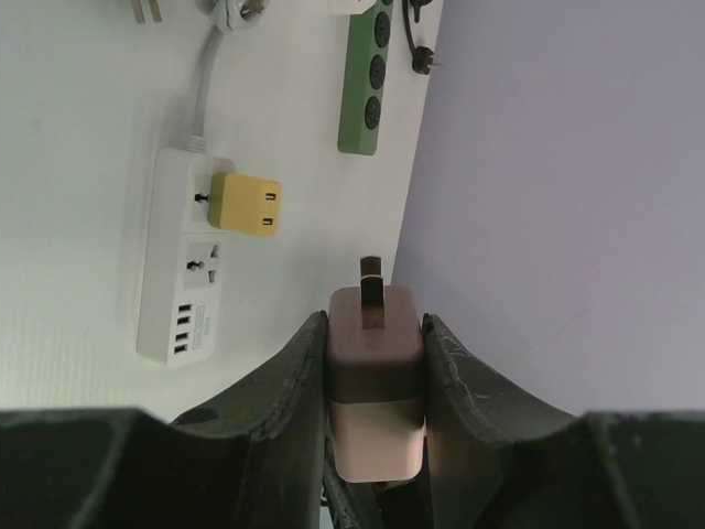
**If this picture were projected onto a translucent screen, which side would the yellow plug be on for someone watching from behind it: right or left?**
right

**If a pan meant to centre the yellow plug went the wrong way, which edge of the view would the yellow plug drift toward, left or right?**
left

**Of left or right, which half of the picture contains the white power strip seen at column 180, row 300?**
left

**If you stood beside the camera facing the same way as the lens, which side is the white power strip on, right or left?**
left

